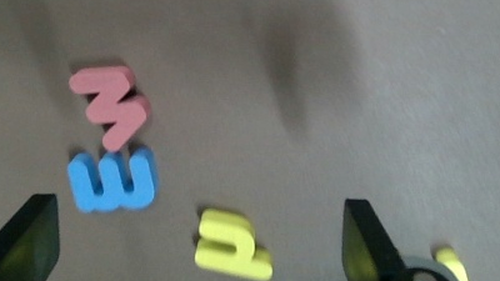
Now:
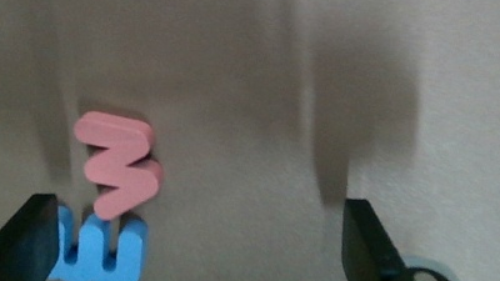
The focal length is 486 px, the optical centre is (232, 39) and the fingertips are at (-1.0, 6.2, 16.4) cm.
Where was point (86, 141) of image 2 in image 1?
[81, 92]
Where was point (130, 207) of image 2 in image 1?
[130, 135]
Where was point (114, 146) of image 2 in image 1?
[104, 90]
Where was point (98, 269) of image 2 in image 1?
[120, 193]
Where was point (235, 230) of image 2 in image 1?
[223, 142]
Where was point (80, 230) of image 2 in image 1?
[99, 165]
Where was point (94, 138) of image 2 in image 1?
[86, 87]
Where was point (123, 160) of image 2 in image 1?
[113, 99]
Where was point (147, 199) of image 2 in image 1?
[142, 126]
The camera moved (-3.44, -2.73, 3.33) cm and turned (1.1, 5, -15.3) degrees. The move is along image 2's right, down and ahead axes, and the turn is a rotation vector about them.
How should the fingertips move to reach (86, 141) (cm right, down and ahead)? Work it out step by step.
In image 1: (81, 92)
Lens distortion: small
With the camera's turn undone = (81, 92) rotated by (-1.1, -5, 15.3) degrees = (23, 54)
Parallax in y = 54 − 141 = -87 px
Pixels from centre = 54 − 39 = 15 px
Depth = (focal length × move down − pixels from centre × move ahead) ÷ parallax = (486 × (-2.73) − 15 × 3.33) ÷ (-87) = (-1326.78 − 49.95) ÷ (-87) = -1376.73 ÷ (-87) = 15.8 cm
Right of the camera = (x − centre x) × depth ÷ focal length = (86 − 232) × 15.8 ÷ 486 = -4.7 cm
Down from the camera = (y − centre y) × depth ÷ focal length = (141 − 39) × 15.8 ÷ 486 = 3.3 cm
Offset = (right, down, depth) − fingertips = (-4.7, 3.3, 15.8) − (-1.0, 6.2, 16.4) = (-3.7, -2.9, -0.6) cm
Would closing now pinch that exact spot? no
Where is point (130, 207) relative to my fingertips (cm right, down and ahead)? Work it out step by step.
In image 1: (130, 135)
Lens distortion: small
With the camera's turn undone = (130, 135) rotated by (-1.1, -5, 15.3) degrees = (61, 110)
Parallax in y = 110 − 207 = -97 px
Pixels from centre = 110 − 39 = 71 px
Depth = (focal length × move down − pixels from centre × move ahead) ÷ parallax = (486 × (-2.73) − 71 × 3.33) ÷ (-97) = (-1326.78 − 236.43) ÷ (-97) = -1563.21 ÷ (-97) = 16.1 cm
Right of the camera = (x − centre x) × depth ÷ focal length = (130 − 232) × 16.1 ÷ 486 = -3.4 cm
Down from the camera = (y − centre y) × depth ÷ focal length = (207 − 39) × 16.1 ÷ 486 = 5.6 cm
Offset = (right, down, depth) − fingertips = (-3.4, 5.6, 16.1) − (-1.0, 6.2, 16.4) = (-2.4, -0.6, -0.3) cm
Would closing now pinch that exact spot? maybe
